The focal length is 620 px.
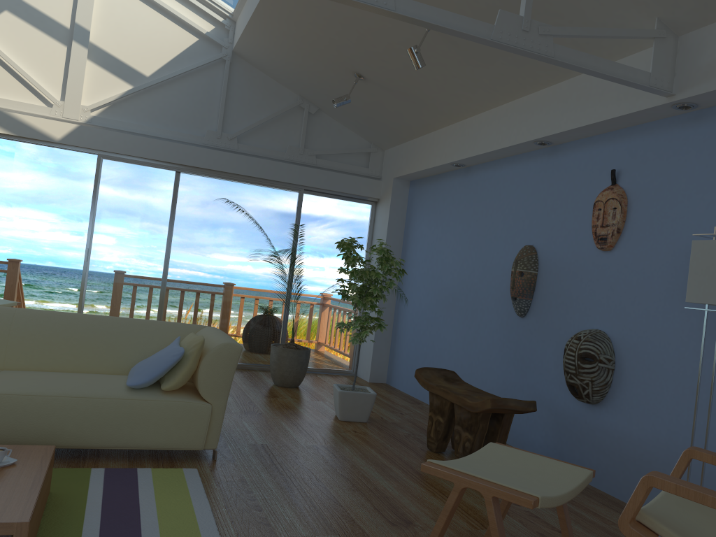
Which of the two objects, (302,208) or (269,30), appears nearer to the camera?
(269,30)

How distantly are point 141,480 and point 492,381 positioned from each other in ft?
9.29

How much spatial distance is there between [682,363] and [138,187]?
4.96 metres

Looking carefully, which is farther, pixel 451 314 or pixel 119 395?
pixel 451 314

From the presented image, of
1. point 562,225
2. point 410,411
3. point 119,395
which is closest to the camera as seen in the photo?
point 119,395

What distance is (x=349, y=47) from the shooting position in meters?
5.11

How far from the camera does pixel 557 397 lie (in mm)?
4125

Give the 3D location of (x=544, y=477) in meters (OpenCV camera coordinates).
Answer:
(0.72, 0.80, 2.39)

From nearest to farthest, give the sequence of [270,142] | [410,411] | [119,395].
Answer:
[119,395] → [410,411] → [270,142]

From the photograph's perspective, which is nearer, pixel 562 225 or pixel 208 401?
pixel 208 401

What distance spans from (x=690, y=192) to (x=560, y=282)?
1.10 m

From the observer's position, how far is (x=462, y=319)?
5.37 m

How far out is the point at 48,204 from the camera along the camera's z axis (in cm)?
1171

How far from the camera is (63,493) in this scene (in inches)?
104

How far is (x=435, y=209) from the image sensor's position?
6.09 metres

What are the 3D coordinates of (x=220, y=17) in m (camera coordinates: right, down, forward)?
(-1.40, -2.55, 6.30)

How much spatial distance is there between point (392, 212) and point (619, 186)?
3.09 metres

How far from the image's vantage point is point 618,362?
367cm

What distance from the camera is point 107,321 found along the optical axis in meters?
3.82

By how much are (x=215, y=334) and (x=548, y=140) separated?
2622 millimetres

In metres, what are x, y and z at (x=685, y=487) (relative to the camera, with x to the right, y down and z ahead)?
(0.92, 0.62, 1.74)

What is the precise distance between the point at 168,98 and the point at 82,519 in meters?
4.70

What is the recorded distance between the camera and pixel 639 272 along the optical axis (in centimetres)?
360
